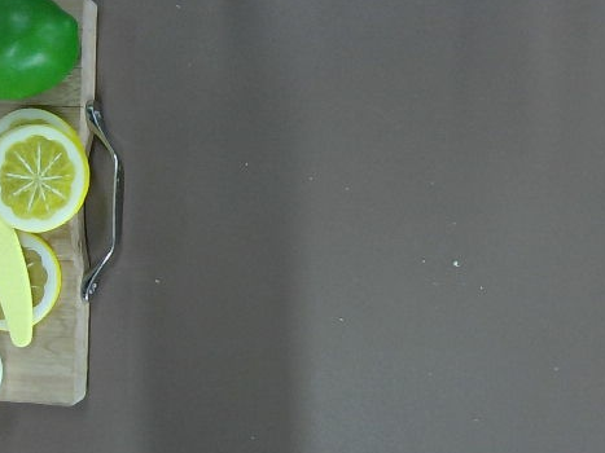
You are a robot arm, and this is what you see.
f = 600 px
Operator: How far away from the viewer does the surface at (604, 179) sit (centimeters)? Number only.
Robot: 34
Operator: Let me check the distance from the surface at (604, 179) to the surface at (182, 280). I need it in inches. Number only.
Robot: 10
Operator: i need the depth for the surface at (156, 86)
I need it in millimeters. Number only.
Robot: 359
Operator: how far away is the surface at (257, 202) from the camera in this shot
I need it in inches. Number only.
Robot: 14
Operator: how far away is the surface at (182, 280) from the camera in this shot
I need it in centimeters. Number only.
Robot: 36
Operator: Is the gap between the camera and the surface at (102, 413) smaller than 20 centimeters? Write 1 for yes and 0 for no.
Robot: 0
